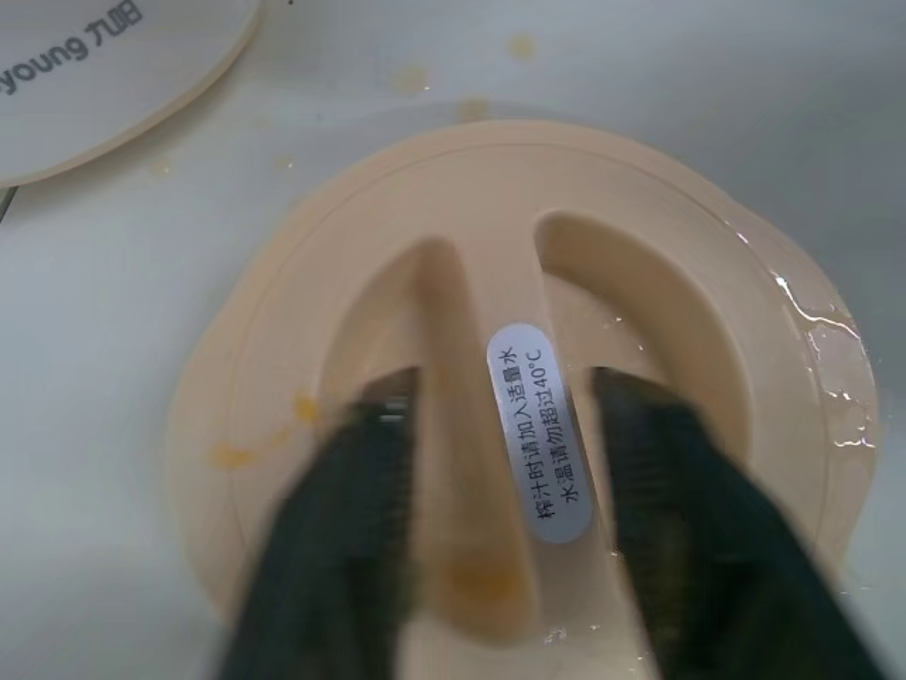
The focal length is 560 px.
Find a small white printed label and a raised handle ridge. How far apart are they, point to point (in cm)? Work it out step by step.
Small white printed label: pixel (540, 432), depth ~ 9.6 cm
Raised handle ridge: pixel (487, 285), depth ~ 10.7 cm
Difference in the image plane ~ 2.8 cm
Depth difference = 10.7 - 9.6 = 1.1 cm
Straight-line distance = sqrt(difference in the image plane**2 + depth difference**2) = sqrt(2.8**2 + 1.1**2) = 3.0 cm
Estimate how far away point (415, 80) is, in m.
0.152
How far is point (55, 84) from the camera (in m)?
0.115
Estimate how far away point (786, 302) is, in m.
0.109
